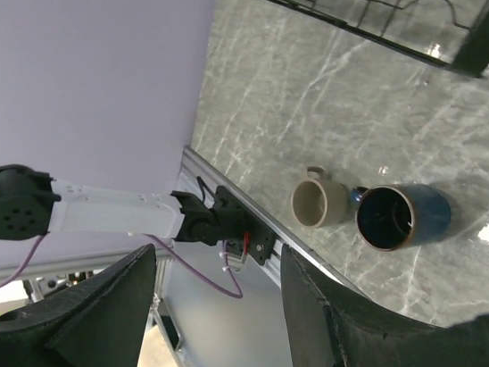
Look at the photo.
Prompt: If the gripper moved a little to the left in this view, would it get closer to the navy mug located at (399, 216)?
Response: no

Prompt: Does hugging the left side of the frame give more or less clearance from the navy mug than hugging the right side?
Response: more

Prompt: Is the part of the rack located at (392, 24) lost if only the left half of the frame is kept?
Response: yes

